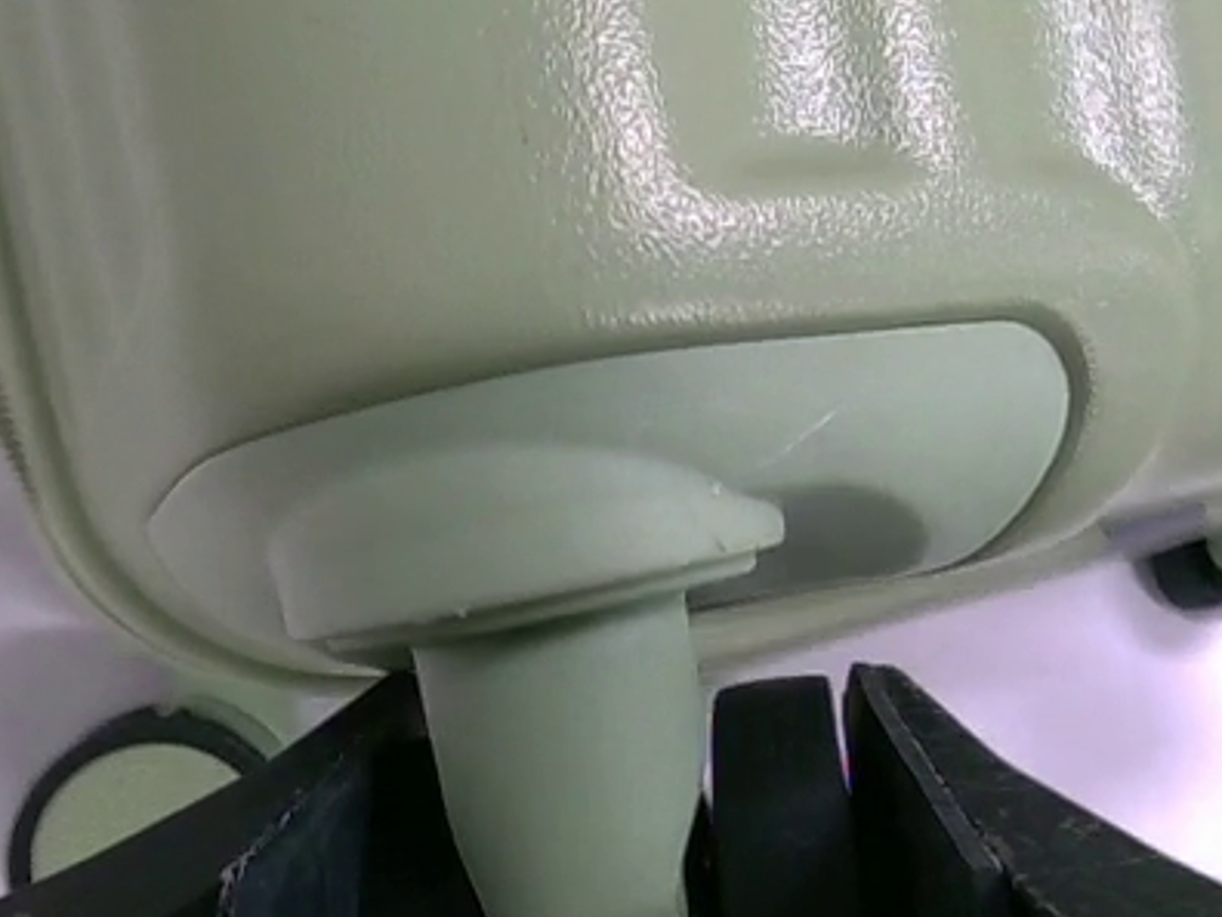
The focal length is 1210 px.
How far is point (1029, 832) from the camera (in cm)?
9.1
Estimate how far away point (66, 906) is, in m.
0.08
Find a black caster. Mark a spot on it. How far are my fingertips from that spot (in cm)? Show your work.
Where the fingertips would meet: at (649, 689), depth ≈ 14.9 cm
Black caster: at (149, 764), depth ≈ 26.0 cm
Ahead = object depth - fingertip depth = 26.0 - 14.9 = 11.1 cm
Right of the fingertips ≈ -11.3 cm
Down from the fingertips ≈ 2.8 cm
Total distance = √(ahead² + right² + down²) = √(11.1² + (-11.3)² + 2.8²) = 16.1 cm
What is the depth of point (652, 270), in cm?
9.1
